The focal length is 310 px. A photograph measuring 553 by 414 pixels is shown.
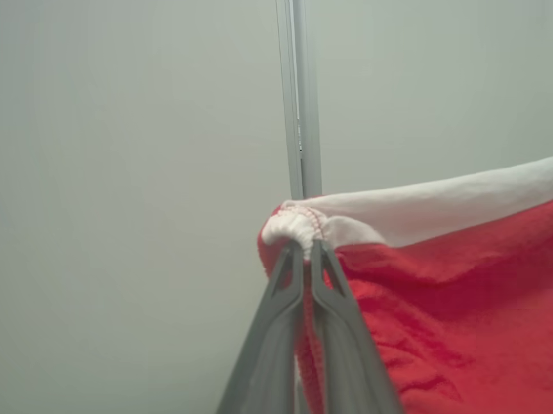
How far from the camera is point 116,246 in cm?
54.8

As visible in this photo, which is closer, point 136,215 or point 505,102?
point 136,215

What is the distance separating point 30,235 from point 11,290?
0.09 meters

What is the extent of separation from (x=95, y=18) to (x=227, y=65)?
0.20 meters

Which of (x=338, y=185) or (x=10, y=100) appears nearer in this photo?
(x=10, y=100)

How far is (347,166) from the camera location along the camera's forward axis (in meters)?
0.72

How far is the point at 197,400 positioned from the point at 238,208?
0.40 m

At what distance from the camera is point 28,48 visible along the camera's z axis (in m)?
0.48

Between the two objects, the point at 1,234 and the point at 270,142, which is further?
the point at 270,142

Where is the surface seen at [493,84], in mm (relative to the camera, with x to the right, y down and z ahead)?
(642, -367, 872)

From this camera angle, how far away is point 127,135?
0.54 m

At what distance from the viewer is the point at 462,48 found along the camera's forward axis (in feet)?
2.64

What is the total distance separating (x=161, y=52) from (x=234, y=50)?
4.95 inches

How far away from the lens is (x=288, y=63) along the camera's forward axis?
2.068 ft

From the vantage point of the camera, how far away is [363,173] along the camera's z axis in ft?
2.41

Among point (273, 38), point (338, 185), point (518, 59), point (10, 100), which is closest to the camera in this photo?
point (10, 100)

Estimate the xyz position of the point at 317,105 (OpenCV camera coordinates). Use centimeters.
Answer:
(8.8, -21.4, 66.7)

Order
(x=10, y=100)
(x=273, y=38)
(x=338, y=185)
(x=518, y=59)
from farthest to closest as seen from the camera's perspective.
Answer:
1. (x=518, y=59)
2. (x=338, y=185)
3. (x=273, y=38)
4. (x=10, y=100)

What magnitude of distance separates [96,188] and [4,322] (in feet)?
0.79

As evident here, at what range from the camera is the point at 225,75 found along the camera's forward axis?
0.59 metres

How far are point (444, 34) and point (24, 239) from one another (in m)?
0.98

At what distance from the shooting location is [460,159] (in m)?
0.86

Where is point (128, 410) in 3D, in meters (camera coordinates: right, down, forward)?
(-0.270, 0.372, 0.570)
